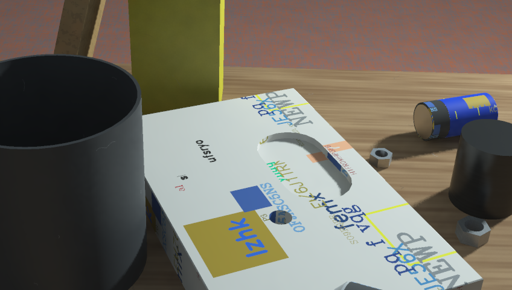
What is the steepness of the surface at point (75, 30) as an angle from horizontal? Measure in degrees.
90 degrees.
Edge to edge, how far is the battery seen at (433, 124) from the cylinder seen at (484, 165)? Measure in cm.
3.9 centimetres.
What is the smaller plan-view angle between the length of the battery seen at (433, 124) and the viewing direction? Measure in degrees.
69 degrees.
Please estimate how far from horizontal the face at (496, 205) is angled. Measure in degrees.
90 degrees.
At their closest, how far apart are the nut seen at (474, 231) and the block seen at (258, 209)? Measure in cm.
3.0 centimetres.
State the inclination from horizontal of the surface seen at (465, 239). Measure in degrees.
90 degrees.
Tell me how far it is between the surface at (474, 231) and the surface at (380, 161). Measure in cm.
7.8 centimetres.
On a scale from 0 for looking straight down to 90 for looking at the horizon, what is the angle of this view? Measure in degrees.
58 degrees.
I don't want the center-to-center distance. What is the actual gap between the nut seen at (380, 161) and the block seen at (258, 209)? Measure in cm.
2.4 centimetres.
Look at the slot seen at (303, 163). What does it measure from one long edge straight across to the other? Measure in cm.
4.0 centimetres.
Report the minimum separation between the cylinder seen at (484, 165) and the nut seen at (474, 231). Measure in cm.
1.2 centimetres.
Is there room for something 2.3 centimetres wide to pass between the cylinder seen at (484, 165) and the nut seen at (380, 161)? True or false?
True.
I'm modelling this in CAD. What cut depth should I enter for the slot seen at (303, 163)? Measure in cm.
0.4 centimetres.
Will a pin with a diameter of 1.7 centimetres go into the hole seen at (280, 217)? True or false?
False.
